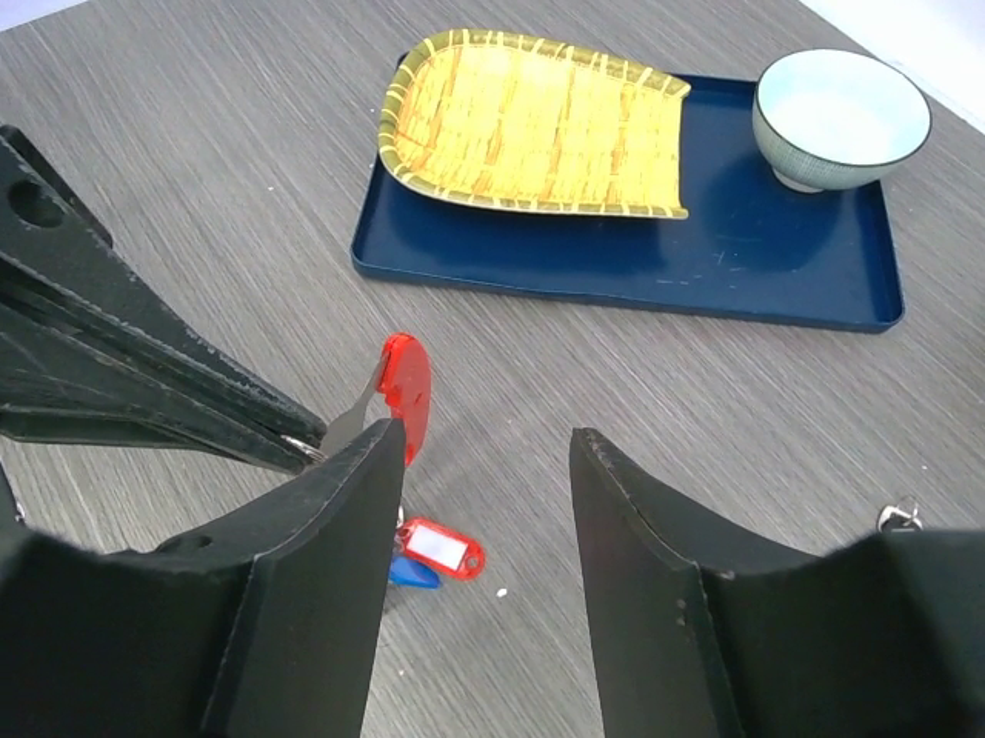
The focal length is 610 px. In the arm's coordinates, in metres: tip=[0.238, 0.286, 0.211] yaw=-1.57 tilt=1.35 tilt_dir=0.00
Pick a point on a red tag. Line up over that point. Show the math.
Red tag: pixel (439, 549)
Where the gripper would land: (479, 567)
Gap right in the picture ≈ -0.020 m
Gap up in the picture ≈ 0.006 m
Picture right, in the arm's axes = (cos(yaw), sin(yaw)) = (cos(-1.57), sin(-1.57)) = (0.001, -1.000)
Picture up, in the arm's axes = (-sin(yaw), cos(yaw)) = (1.000, 0.001)
Move = gap right * picture right + gap up * picture up = -0.020 * (0.001, -1.000) + 0.006 * (1.000, 0.001) = (0.006, 0.020) m
Target = tip + move = (0.238, 0.286) + (0.006, 0.020) = (0.244, 0.306) m
Length of the move = sqrt(0.006^2 + 0.020^2) = 0.021 m
Lined up already (within 0.02 m)? 0.021 >= 0.02, so no
